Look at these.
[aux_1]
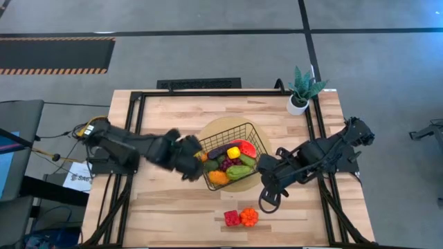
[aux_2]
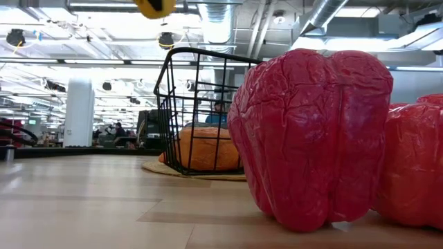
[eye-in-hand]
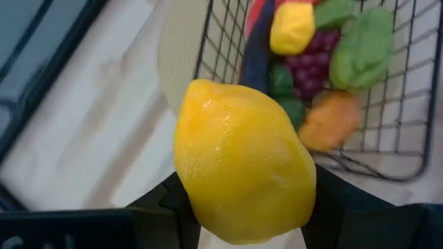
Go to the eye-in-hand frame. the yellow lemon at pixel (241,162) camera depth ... 7 centimeters.
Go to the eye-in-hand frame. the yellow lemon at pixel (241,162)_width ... 4 centimeters.
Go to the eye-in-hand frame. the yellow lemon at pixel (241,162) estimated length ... 6 centimeters.
